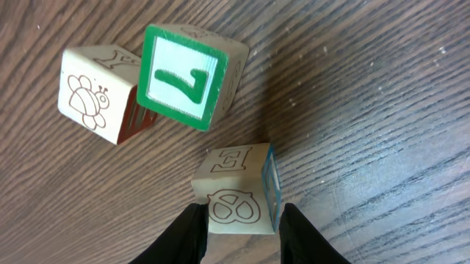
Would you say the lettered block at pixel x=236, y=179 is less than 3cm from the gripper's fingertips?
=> yes
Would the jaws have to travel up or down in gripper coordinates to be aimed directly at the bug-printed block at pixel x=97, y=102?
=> up
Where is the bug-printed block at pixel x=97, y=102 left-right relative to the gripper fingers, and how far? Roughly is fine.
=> left 5cm
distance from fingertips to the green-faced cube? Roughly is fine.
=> about 6cm
